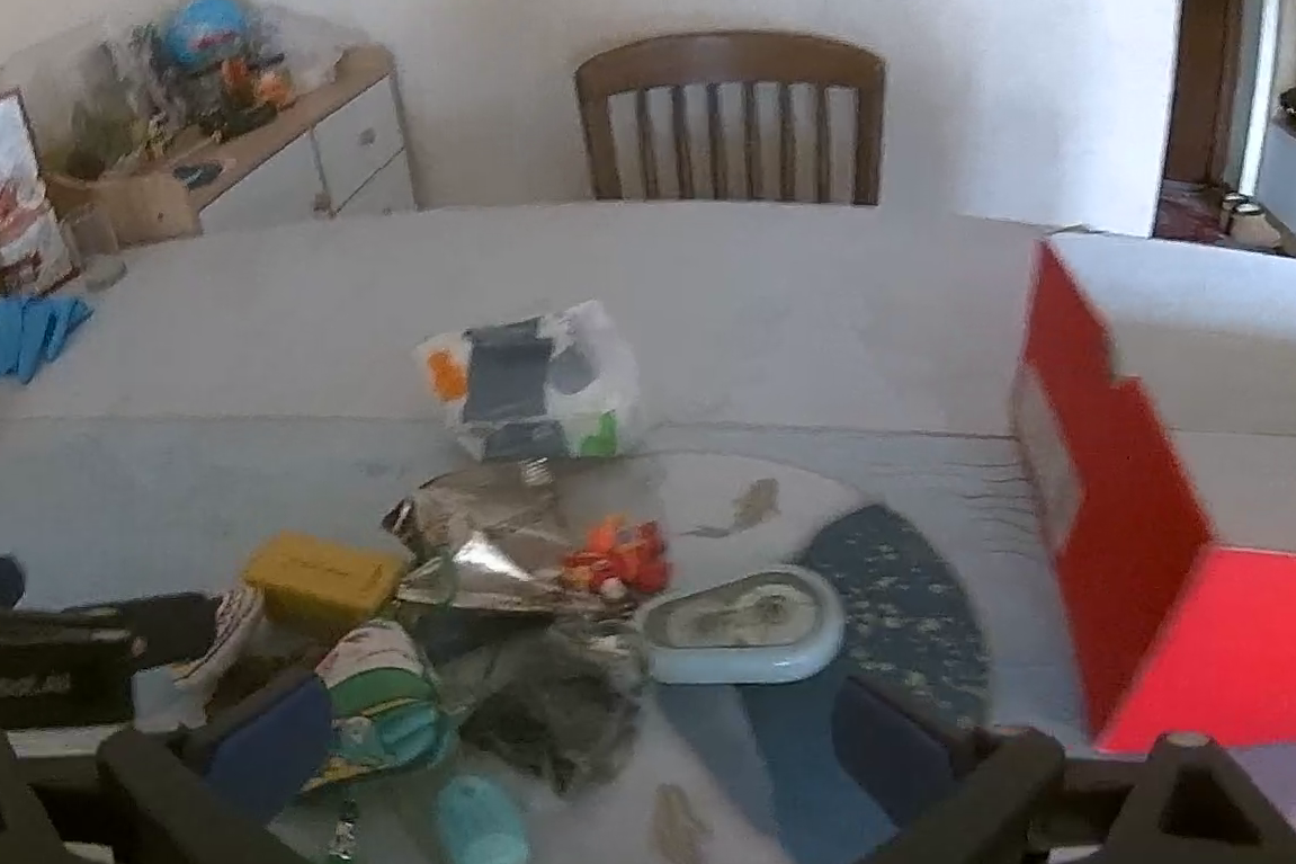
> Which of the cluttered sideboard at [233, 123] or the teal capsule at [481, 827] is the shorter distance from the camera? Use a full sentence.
Comparing how far the cluttered sideboard at [233, 123] and the teal capsule at [481, 827] are from the camera, the nearer is the teal capsule.
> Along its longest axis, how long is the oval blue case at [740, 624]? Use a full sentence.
Tip to tip, the oval blue case at [740, 624] measures about 0.078 metres.
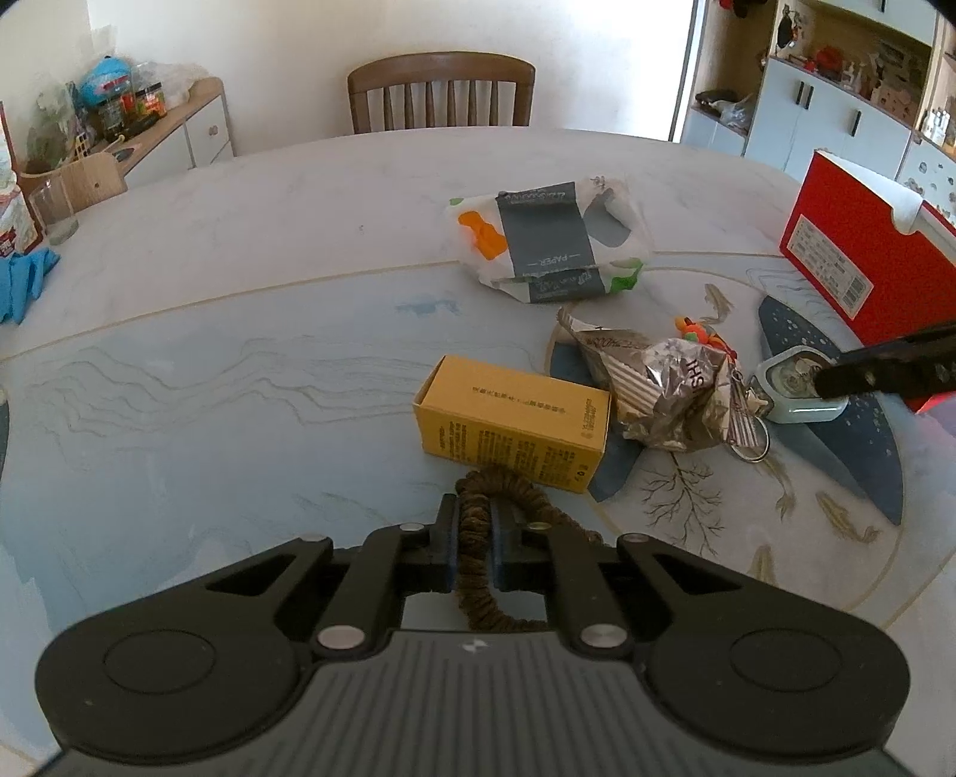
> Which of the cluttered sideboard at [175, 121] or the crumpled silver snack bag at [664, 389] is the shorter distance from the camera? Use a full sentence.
Comparing how far the cluttered sideboard at [175, 121] and the crumpled silver snack bag at [664, 389] are from the camera, the nearer is the crumpled silver snack bag.
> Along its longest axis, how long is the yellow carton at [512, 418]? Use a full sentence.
Tip to tip, the yellow carton at [512, 418] measures about 0.073 metres.
